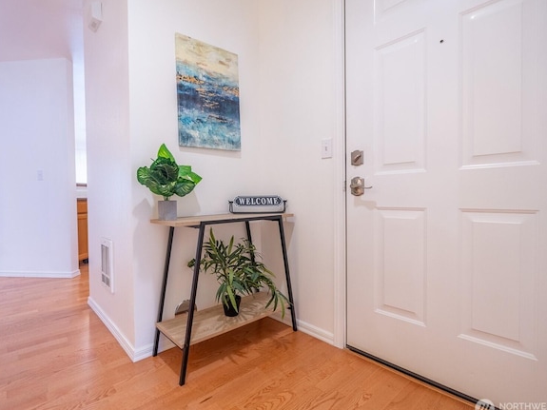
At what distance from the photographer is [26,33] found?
2466 mm

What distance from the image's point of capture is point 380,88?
4.62 ft

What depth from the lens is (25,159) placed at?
2952 mm

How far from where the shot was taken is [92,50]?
188cm

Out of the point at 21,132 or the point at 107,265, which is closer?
the point at 107,265

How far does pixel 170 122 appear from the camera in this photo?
1.56 meters

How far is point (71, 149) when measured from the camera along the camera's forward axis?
2.97 m

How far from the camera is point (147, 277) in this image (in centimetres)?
150

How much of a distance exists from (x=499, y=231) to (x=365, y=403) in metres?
0.86

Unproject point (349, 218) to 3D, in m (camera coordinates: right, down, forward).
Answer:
(0.41, 0.07, 1.54)

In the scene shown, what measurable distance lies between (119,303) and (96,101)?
132 centimetres

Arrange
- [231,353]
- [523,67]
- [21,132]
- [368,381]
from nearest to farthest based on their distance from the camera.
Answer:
1. [523,67]
2. [368,381]
3. [231,353]
4. [21,132]

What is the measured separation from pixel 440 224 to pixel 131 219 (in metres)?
1.48

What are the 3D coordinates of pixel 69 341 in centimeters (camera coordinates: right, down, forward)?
(-120, 81, 162)

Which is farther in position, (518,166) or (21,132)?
(21,132)

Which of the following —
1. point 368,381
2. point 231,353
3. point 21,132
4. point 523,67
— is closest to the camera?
point 523,67

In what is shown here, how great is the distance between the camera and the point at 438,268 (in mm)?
1255

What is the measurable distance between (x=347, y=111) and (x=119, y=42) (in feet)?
4.27

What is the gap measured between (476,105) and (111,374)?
2.00 meters

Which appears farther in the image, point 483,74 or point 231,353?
point 231,353

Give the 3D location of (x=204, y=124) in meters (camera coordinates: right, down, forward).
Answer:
(-0.42, -0.48, 1.67)

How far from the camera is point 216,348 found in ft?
5.18

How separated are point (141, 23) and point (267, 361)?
188 centimetres
